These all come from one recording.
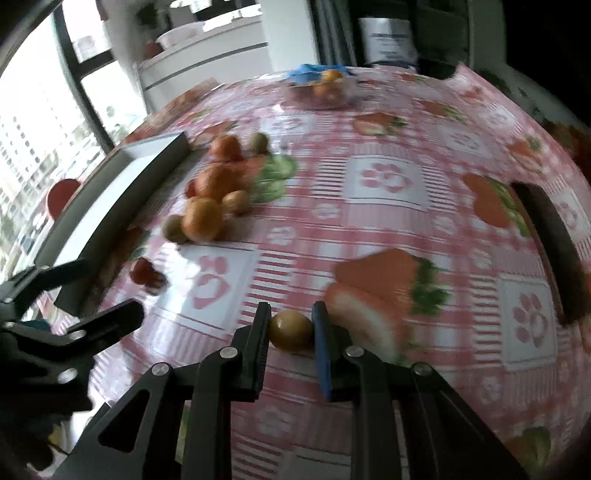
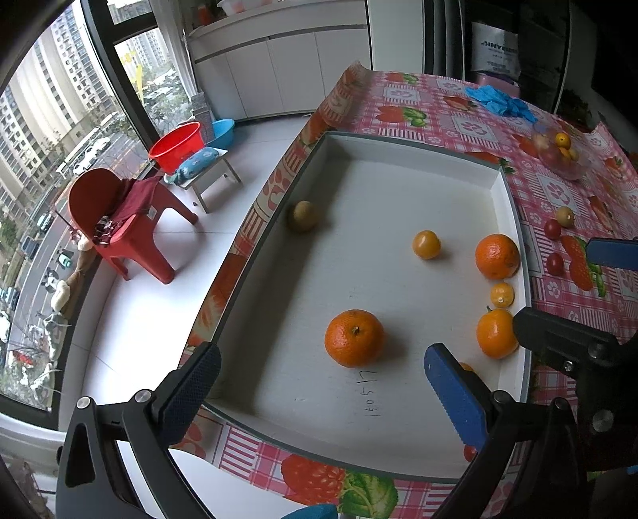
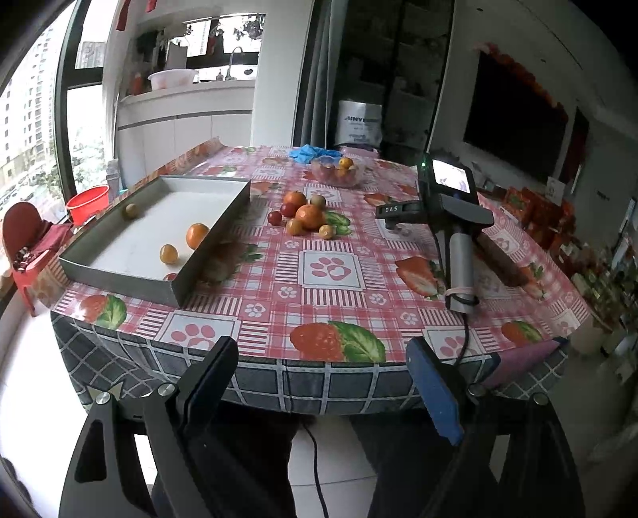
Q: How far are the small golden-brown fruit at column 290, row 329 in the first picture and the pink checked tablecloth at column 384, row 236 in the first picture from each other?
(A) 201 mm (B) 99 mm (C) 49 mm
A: (B) 99 mm
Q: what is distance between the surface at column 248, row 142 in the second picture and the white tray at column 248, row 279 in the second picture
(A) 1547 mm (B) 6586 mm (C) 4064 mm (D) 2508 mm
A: (A) 1547 mm
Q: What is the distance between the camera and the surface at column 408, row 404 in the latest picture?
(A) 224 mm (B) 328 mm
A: (A) 224 mm
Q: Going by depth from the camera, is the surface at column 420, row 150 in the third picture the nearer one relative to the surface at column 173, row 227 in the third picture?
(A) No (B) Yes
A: (A) No
